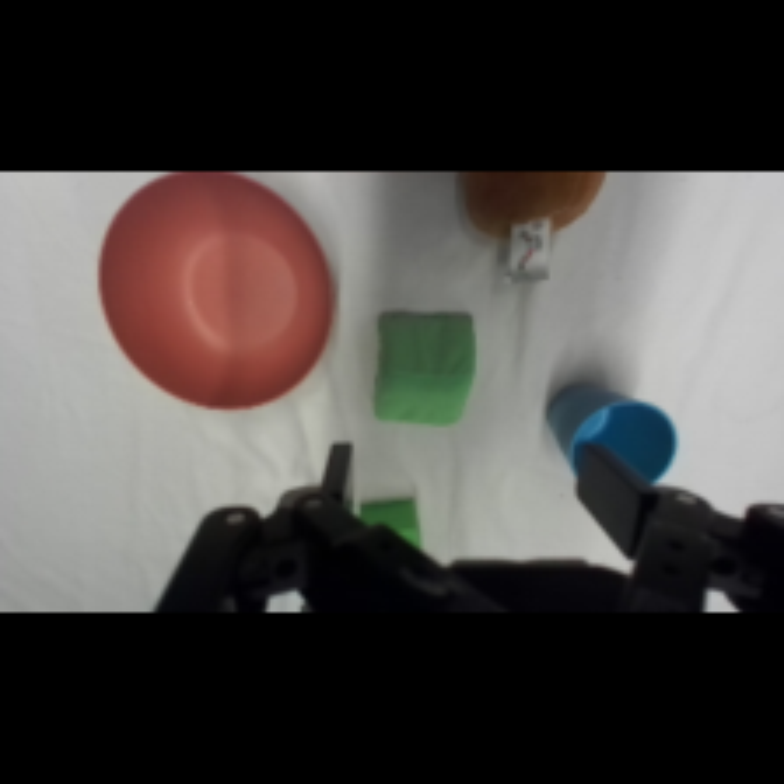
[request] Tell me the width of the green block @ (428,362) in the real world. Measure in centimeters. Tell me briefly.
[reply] From the image, the width of the green block @ (428,362) is estimated at 7.9 centimeters.
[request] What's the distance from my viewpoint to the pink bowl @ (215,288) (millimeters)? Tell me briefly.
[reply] Looking through the camera, the pink bowl @ (215,288) is about 371 millimeters away.
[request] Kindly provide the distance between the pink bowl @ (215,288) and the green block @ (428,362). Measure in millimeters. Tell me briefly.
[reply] The 3D distance between the pink bowl @ (215,288) and the green block @ (428,362) comes to 198 millimeters.
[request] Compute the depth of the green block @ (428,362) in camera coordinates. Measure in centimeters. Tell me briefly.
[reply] The range from the camera to the green block @ (428,362) is 35.0 centimeters.
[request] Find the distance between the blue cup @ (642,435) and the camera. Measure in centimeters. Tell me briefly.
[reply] The blue cup @ (642,435) lies at roughly 35.2 centimeters from the camera.
